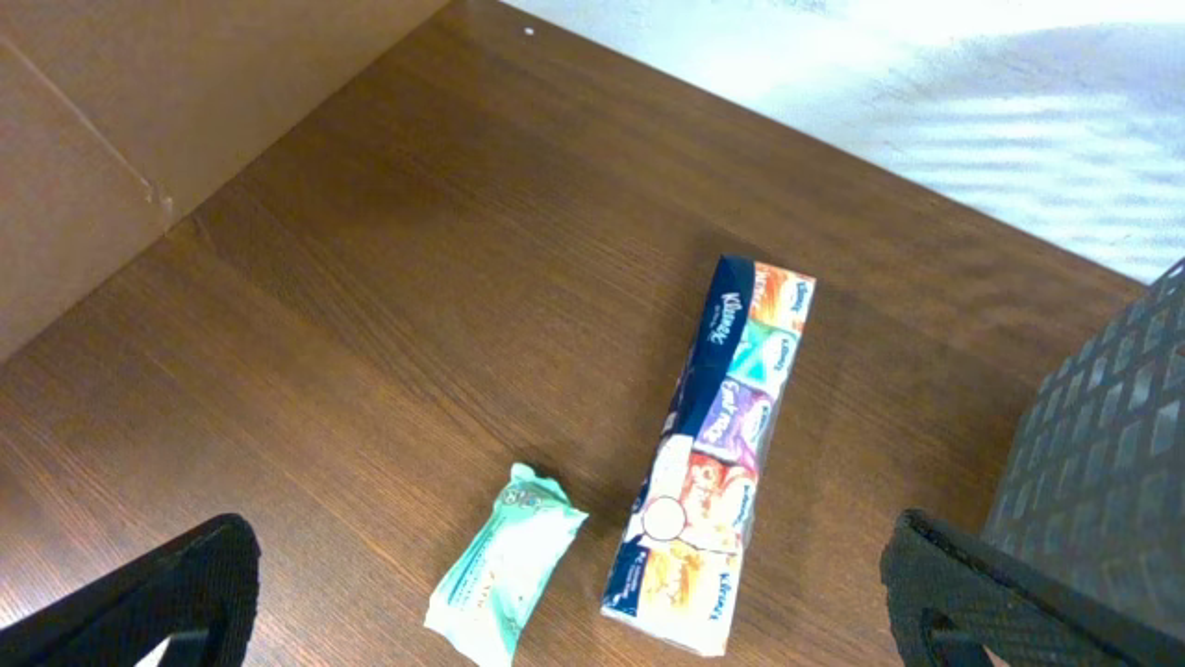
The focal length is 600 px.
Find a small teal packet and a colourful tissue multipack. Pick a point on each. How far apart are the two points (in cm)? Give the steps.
Small teal packet: pixel (487, 593), depth ≈ 36.1 cm
Colourful tissue multipack: pixel (680, 553), depth ≈ 35.6 cm
Difference in the image plane ≈ 11.8 cm
Depth difference = 36.1 - 35.6 = 0.5 cm
Total distance = √(difference in the image plane² + depth difference²) = √(11.8² + 0.5²) = 11.8 cm
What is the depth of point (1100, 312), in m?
0.494
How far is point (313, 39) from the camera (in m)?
0.581
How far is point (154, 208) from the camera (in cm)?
53.2
